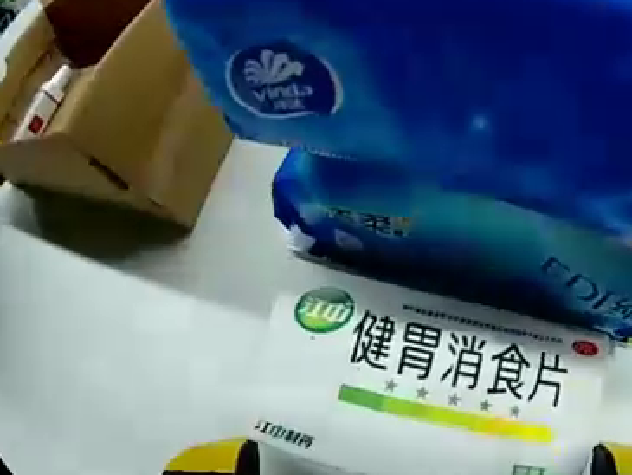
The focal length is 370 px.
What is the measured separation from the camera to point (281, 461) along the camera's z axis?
0.420 feet

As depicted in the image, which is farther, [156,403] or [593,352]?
[156,403]

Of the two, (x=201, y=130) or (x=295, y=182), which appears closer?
(x=295, y=182)

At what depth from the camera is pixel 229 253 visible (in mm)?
165

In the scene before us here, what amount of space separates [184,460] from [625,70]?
12.9cm

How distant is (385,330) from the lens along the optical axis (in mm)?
108

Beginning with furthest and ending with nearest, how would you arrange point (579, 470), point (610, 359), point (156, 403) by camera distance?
point (156, 403), point (610, 359), point (579, 470)

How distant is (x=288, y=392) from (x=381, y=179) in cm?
7.1

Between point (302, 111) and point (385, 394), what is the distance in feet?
0.269

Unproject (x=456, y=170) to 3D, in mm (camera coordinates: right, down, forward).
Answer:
(25, -13, 63)

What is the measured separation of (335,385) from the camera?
4.18 inches

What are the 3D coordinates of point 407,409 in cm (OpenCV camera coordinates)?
(2.6, 5.1, 9.8)

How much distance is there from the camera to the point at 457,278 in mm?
115

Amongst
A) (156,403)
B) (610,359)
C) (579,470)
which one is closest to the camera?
(579,470)

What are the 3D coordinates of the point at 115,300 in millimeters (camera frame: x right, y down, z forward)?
(-113, 30, 178)

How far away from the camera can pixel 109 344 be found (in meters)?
0.170

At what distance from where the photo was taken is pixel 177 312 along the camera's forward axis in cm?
16.3

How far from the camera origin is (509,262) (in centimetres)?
9.3

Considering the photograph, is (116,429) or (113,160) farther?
(116,429)

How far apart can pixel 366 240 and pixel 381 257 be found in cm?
1.3

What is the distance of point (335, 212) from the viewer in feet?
0.353

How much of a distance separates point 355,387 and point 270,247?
2.99 inches

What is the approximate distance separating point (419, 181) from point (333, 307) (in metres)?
0.050
